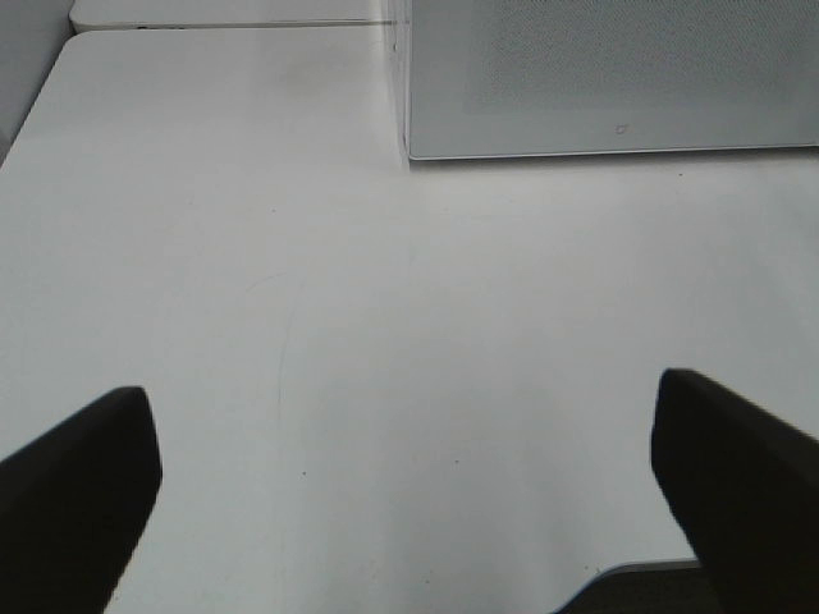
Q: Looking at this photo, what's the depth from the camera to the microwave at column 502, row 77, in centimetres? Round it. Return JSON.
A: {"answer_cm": 49}
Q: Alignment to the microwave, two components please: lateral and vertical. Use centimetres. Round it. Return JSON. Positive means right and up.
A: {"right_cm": 8, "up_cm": 4}
